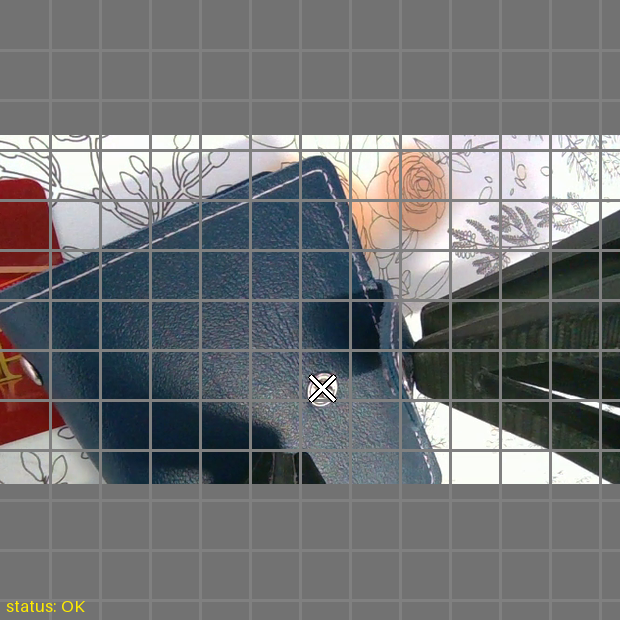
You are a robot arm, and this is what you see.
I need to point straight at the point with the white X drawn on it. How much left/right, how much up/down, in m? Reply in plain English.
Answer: For a straight-on approach to the point with the white X drawn on it, shift the end effector 0.009 metres right and 0.015 metres up.
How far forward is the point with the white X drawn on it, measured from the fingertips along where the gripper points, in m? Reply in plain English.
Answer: The point with the white X drawn on it lies ahead of the gripper tips, along the gripper axis, by 0.013 metres.
